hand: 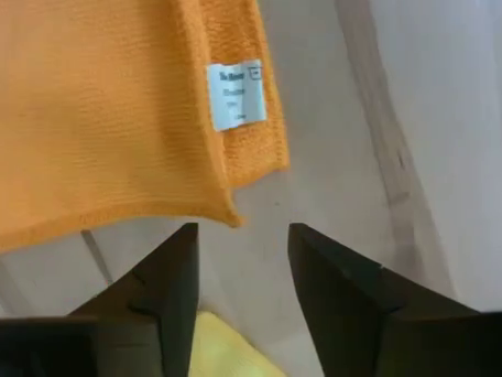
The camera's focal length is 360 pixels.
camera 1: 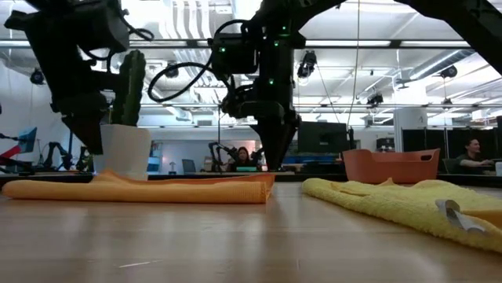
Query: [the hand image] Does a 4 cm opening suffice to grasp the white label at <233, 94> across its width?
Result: yes
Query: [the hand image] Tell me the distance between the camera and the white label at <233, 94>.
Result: 12.5 cm
